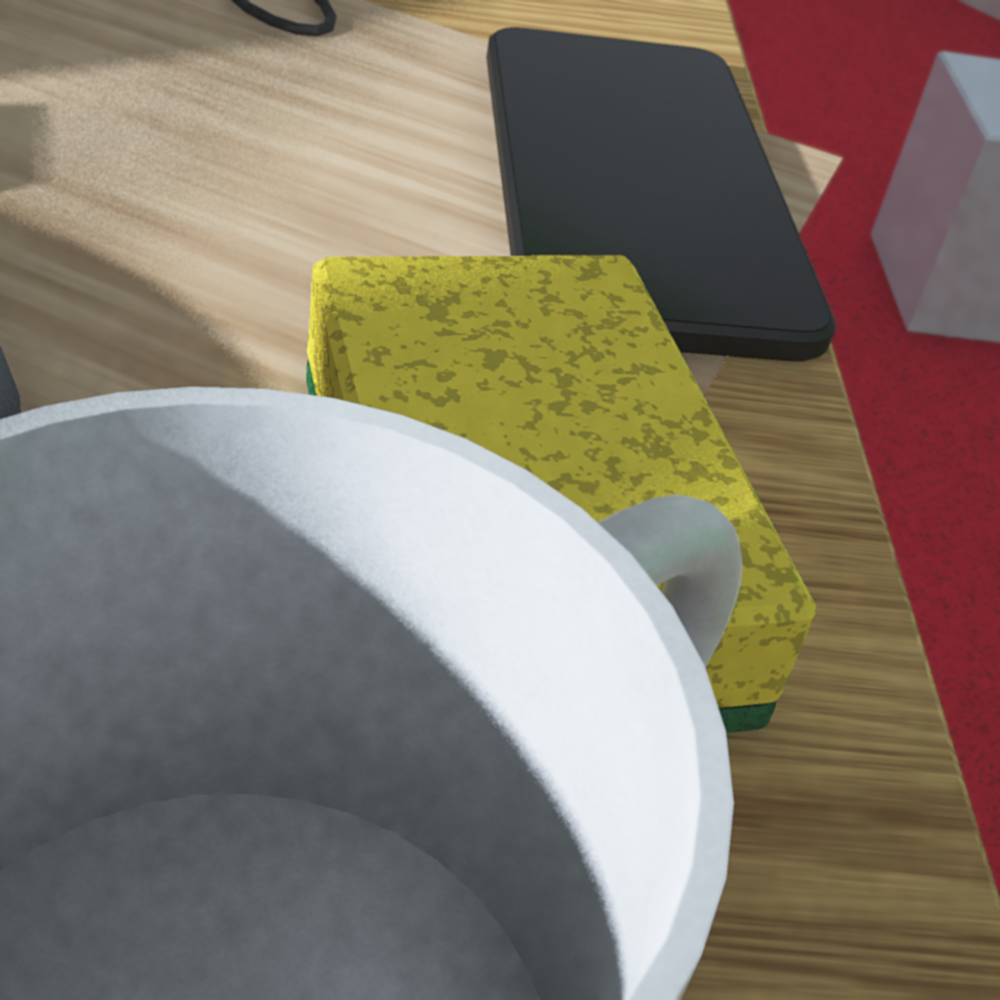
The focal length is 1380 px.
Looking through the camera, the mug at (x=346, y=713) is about 0.186 meters away.
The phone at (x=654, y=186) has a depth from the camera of 0.346 meters.
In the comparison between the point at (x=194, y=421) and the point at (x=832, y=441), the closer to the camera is the point at (x=194, y=421).
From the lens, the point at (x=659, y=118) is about 0.375 meters away.
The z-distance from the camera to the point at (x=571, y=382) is 0.243 meters.
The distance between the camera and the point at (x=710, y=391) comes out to 0.299 meters.
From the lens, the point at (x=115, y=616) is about 0.169 meters away.
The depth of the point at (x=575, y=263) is 0.273 meters.
